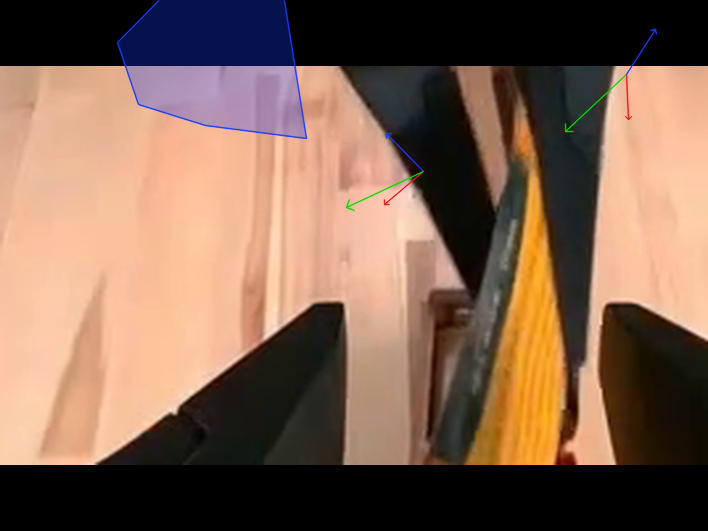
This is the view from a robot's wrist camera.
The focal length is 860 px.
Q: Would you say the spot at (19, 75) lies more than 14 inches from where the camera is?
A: Yes
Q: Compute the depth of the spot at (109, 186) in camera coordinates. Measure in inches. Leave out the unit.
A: 23.1
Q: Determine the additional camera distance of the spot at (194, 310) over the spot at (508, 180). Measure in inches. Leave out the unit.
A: 16.0
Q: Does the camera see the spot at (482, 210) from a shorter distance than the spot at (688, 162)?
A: Yes
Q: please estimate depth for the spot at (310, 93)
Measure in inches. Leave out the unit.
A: 23.9
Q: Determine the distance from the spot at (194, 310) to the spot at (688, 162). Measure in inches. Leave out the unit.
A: 13.3
